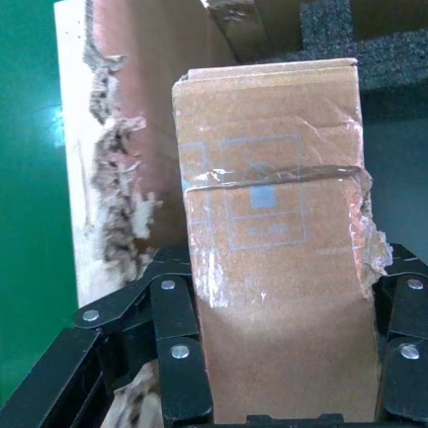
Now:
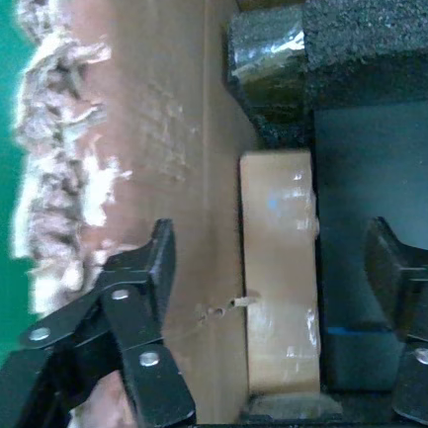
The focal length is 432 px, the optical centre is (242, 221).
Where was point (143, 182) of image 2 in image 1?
[170, 205]
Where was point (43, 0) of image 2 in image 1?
[104, 95]
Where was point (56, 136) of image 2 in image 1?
[115, 181]
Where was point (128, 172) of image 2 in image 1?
[161, 201]
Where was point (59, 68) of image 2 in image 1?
[116, 137]
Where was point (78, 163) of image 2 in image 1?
[129, 197]
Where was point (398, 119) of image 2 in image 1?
[370, 139]
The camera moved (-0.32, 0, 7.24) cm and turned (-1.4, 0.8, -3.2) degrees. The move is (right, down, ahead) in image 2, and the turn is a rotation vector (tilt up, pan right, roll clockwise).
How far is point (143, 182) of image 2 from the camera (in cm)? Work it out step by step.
Same point in image 1: (170, 205)
Lens distortion: small
With the camera's turn undone = (170, 205) rotated by (1.4, -0.8, 3.2) degrees = (165, 190)
Shift in x = 165 - 143 = 22 px
Pixels from centre = 165 - 242 = -77 px
Depth = (focal length * move right - pixels from centre * move ahead) / shift = (432 * (-0.32) - (-77) * 7.24) / 22 = (-138.24 - (-557.48)) / 22 = 419.24 / 22 = 19.1 cm
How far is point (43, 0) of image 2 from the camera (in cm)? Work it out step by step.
Same point in image 1: (104, 95)
Lens distortion: small
With the camera's turn undone = (104, 95) rotated by (1.4, -0.8, 3.2) degrees = (104, 75)
Shift in y = 75 - 0 = 75 px
Pixels from centre = 75 - 221 = -146 px
Depth = (focal length * move down - pixels from centre * move ahead) / shift = (432 * 0 - (-146) * 7.24) / 75 = (0 - (-1057.04)) / 75 = 1057.04 / 75 = 14.1 cm
